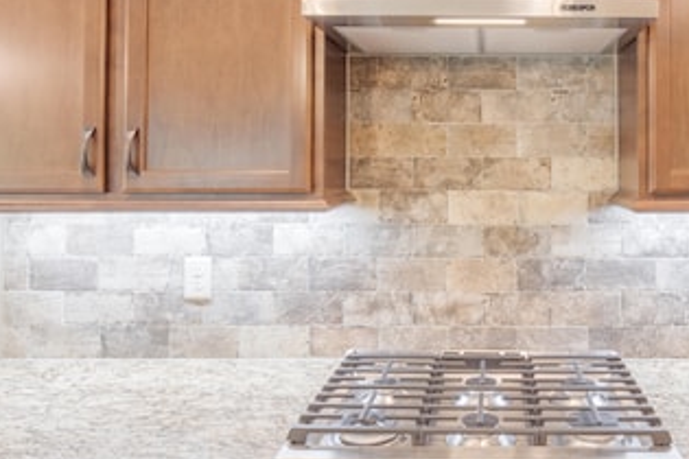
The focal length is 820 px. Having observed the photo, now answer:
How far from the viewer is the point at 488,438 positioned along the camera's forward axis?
156 cm

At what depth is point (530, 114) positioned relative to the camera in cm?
233

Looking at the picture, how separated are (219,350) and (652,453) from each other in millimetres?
1381

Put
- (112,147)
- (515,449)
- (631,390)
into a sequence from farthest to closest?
1. (112,147)
2. (631,390)
3. (515,449)

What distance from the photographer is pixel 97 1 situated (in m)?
2.13

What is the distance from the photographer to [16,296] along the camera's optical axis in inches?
101

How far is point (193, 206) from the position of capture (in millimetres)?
2109

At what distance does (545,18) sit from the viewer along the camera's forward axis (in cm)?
183

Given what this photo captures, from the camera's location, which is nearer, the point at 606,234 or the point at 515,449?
the point at 515,449

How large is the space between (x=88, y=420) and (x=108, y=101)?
2.51ft

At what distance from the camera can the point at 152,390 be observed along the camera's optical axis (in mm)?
2177

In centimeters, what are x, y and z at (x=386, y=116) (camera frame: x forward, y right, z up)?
(240, 12, 33)

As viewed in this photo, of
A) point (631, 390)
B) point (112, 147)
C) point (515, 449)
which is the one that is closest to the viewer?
point (515, 449)

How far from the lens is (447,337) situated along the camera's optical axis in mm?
2382

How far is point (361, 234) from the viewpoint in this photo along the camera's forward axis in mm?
2415

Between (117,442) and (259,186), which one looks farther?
(259,186)

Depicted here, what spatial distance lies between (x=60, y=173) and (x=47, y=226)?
18.1 inches

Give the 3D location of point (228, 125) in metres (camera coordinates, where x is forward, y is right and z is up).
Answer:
(2.08, -0.27, 0.25)

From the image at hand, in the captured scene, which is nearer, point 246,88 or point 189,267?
point 246,88

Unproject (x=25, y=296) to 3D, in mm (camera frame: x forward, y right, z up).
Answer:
(2569, -905, -193)

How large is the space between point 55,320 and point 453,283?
1.16 m

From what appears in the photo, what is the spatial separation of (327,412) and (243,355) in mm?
755

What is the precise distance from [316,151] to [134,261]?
761 millimetres
